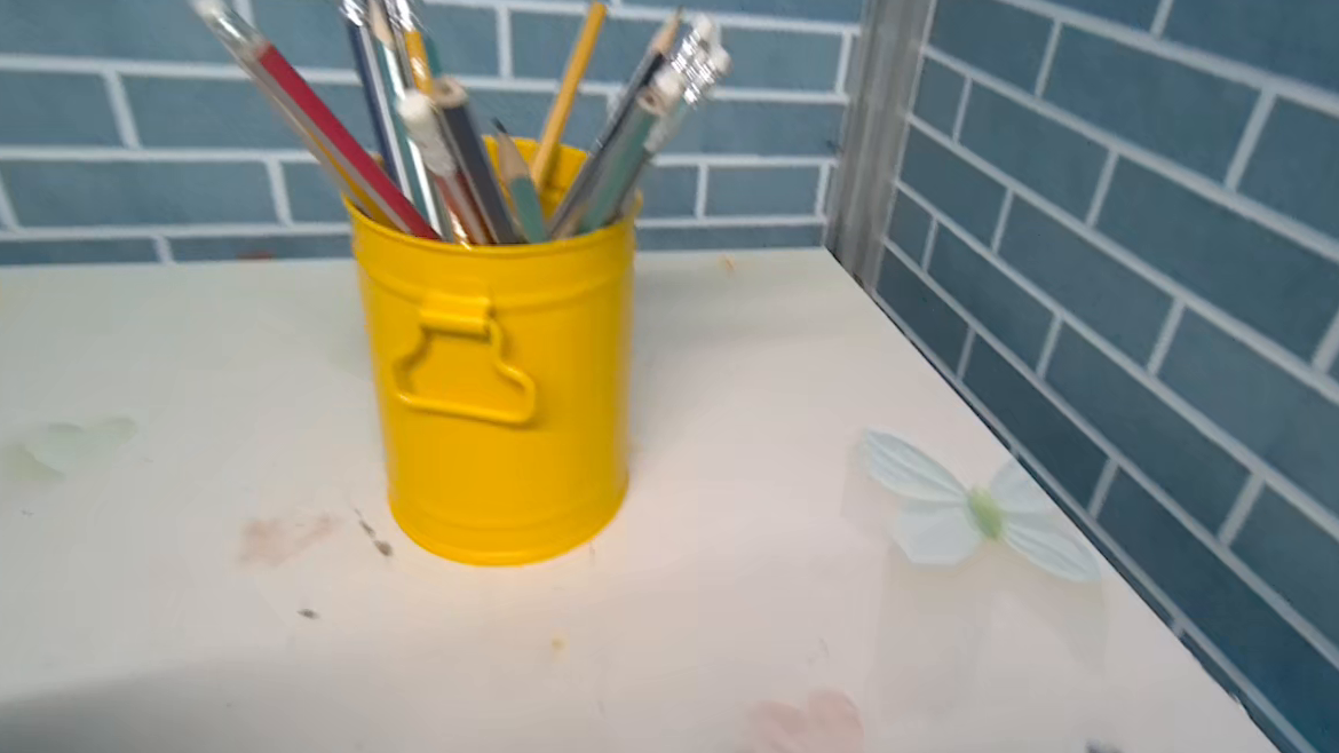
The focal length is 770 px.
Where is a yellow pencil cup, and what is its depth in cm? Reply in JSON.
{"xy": [494, 325], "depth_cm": 23.1}
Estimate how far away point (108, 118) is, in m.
0.393
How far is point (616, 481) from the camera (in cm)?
30.4
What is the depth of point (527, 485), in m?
0.270
